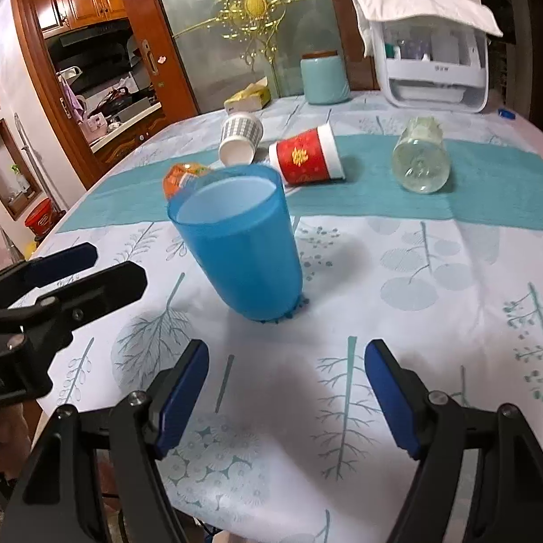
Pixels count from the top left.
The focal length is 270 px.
Prompt: If someone who confuses left with right were asked to point at the object on the right here, which would they point at, the blue plastic cup at (232, 219) or the teal jar at (326, 86)?
Response: The blue plastic cup

Prompt: If the blue plastic cup at (232, 219) were in the middle of the frame, which direction, left or right, would the camera turn to put the teal jar at (326, 86) there instead?
Response: Right

Prompt: Suppose scene points in front of the lens get negative z values. Which object's z is the maximum of the two, the blue plastic cup at (232, 219) or the teal jar at (326, 86)?
Response: The blue plastic cup

Prompt: Suppose a lens blur is added that grows stronger with distance from the camera. Which of the teal jar at (326, 86) or the blue plastic cup at (232, 219) would be less blurred?
Response: The blue plastic cup

